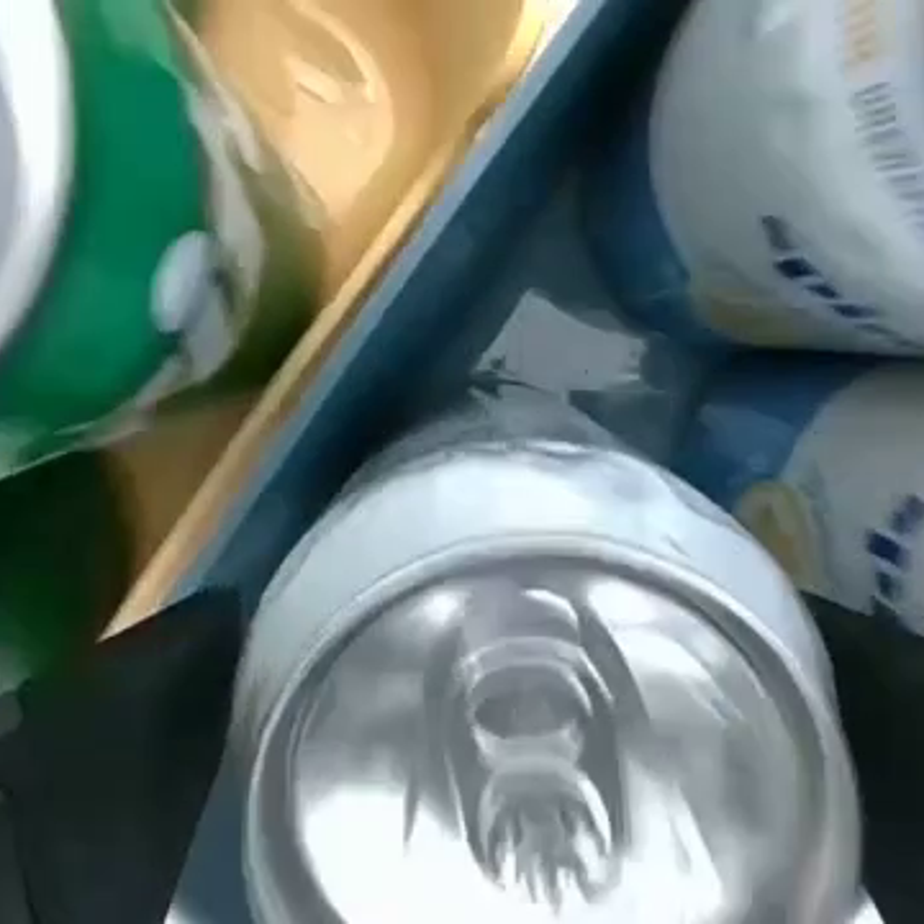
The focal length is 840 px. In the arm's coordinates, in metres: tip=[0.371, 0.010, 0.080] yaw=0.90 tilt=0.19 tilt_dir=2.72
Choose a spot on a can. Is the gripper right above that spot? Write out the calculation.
Can: pixel (535, 689)
Spot straight below the gripper: (503, 610)
Gap right in the picture ≈ 0.001 m
Gap up in the picture ≈ 0.005 m (measured parallel to the ground, though from here the point appears below the landing spot)
Picture right, in the arm's axes = (cos(yaw), sin(yaw)) = (cos(0.90), sin(0.90)) = (0.622, 0.783)
Picture up, in the arm's axes = (-sin(yaw), cos(yaw)) = (-0.783, 0.622)
Move = gap right · picture right + gap up · picture up = 0.001 · (0.622, 0.783) + 0.005 · (-0.783, 0.622) = (-0.003, 0.004) m
New position = tip + move = (0.371, 0.010) + (-0.003, 0.004) = (0.368, 0.014) m
Distance to move = √((-0.003)² + 0.004²) = 0.005 m
Lined up (within 0.02 m)? 0.005 < 0.02, so yes
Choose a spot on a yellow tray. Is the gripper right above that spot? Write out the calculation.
Yellow tray: pixel (376, 78)
Spot straight below the gripper: (503, 610)
Gap right in the picture ≈ -0.024 m
Gap up in the picture ≈ 0.087 m
Picture right, in the arm's axes = (cos(yaw), sin(yaw)) = (cos(0.90), sin(0.90)) = (0.622, 0.783)
Picture up, in the arm's axes = (-sin(yaw), cos(yaw)) = (-0.783, 0.622)
Move = gap right · picture right + gap up · picture up = -0.024 · (0.622, 0.783) + 0.087 · (-0.783, 0.622) = (-0.083, 0.035) m
New position = tip + move = (0.371, 0.010) + (-0.083, 0.035) = (0.288, 0.045) m
Distance to move = √((-0.083)² + 0.035²) = 0.090 m
Lined up (within 0.02 m)? 0.090 ≥ 0.02, so no
